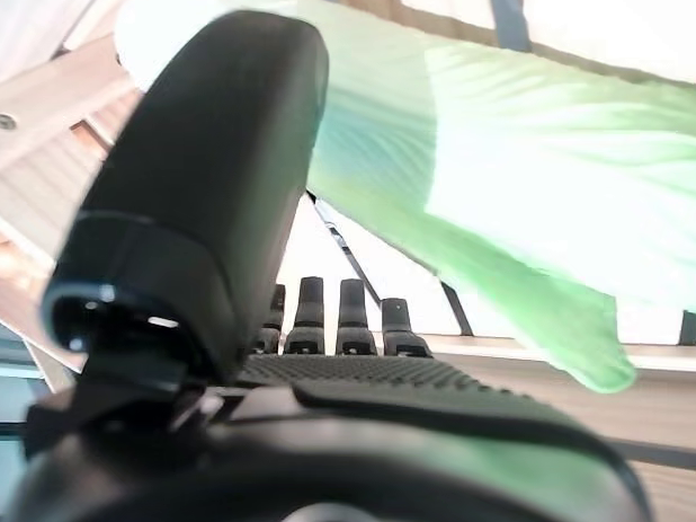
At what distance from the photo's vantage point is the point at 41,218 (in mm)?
181

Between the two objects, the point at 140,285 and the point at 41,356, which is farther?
the point at 41,356

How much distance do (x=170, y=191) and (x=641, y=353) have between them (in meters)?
0.340

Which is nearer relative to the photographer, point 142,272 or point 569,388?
point 142,272

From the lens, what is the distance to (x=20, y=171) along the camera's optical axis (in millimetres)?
171

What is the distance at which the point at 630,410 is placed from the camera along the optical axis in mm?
259

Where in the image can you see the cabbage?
(498, 179)

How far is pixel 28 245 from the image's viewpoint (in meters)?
0.179

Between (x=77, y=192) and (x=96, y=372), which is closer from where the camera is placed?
(x=96, y=372)

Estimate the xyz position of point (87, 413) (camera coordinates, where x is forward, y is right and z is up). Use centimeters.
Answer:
(4.7, -3.8, -2.2)

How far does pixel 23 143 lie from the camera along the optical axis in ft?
0.549

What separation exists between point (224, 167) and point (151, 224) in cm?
1.6

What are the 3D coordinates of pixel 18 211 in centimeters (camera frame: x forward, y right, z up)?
(17.3, -18.1, 2.7)

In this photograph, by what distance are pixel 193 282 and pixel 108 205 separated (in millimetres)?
19

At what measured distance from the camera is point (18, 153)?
16.8cm

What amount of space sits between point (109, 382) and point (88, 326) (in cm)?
1.0

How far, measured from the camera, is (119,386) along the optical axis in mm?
48

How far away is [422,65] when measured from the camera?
145 mm
